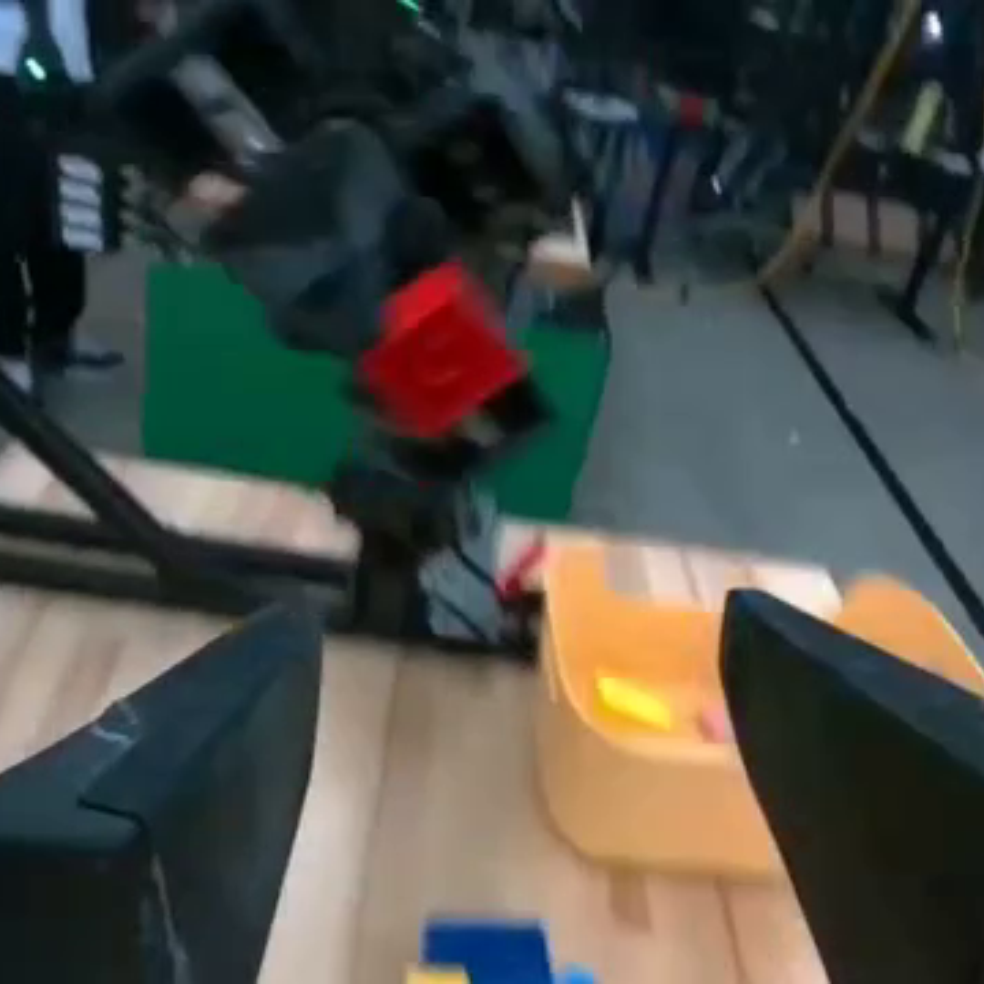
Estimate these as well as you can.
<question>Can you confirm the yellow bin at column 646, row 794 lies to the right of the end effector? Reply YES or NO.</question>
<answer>YES</answer>
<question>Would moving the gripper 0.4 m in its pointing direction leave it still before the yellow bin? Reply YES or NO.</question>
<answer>NO</answer>
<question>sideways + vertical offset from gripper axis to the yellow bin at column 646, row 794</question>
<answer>0.090 m right, 0.266 m down</answer>
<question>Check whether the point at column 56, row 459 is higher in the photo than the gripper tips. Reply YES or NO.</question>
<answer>YES</answer>
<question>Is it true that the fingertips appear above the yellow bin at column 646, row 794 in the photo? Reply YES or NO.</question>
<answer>YES</answer>
